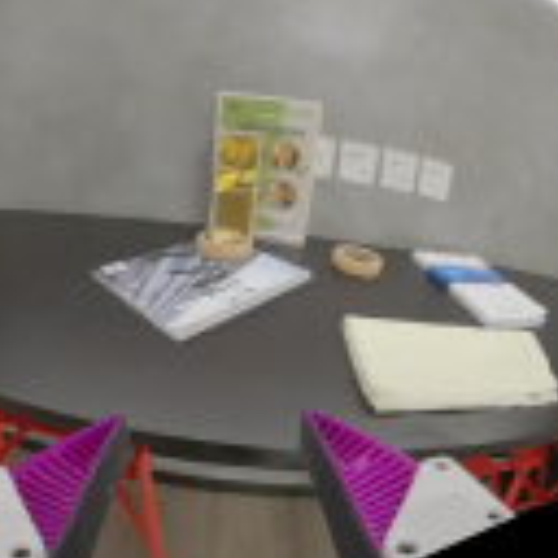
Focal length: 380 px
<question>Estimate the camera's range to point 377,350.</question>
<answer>about 48.5 centimeters</answer>
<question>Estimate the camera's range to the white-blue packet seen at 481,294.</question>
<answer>about 70.2 centimeters</answer>
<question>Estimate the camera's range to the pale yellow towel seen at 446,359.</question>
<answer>about 48.8 centimeters</answer>
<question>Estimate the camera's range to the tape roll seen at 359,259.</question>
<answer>about 79.3 centimeters</answer>
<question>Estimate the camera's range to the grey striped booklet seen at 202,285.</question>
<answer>about 58.8 centimeters</answer>
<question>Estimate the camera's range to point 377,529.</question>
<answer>about 8.1 centimeters</answer>
